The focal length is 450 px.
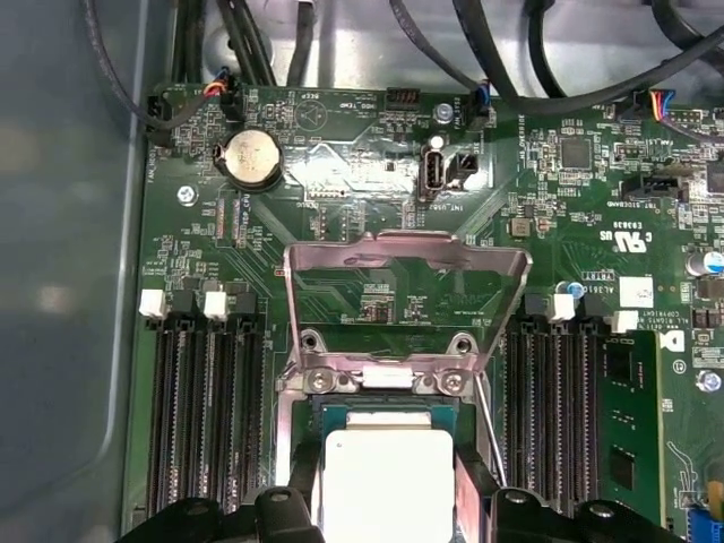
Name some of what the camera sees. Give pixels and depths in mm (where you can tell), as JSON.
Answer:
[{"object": "cpu", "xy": [388, 483], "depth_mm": 148}, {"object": "raised socket plate", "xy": [406, 255]}]

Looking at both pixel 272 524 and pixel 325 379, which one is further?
pixel 325 379

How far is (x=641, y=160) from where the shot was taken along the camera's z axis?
173mm

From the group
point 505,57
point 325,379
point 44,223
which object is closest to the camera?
point 44,223

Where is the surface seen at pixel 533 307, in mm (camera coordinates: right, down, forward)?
(58, 10, 150)

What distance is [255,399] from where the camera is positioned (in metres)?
0.16

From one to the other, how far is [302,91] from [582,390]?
0.15 m

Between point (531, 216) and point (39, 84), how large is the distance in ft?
0.52

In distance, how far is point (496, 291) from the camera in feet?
0.55

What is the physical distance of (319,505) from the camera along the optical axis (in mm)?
149

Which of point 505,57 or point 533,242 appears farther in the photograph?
point 505,57

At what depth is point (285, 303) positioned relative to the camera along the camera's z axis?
0.16 meters

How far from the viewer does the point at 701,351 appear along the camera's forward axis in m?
0.17

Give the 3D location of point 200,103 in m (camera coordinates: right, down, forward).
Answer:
(-0.053, -0.058, 0.150)

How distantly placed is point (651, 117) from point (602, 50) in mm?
49

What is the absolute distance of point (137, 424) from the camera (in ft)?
0.51

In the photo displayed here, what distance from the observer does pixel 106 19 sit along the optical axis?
0.14m

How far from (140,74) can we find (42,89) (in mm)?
56
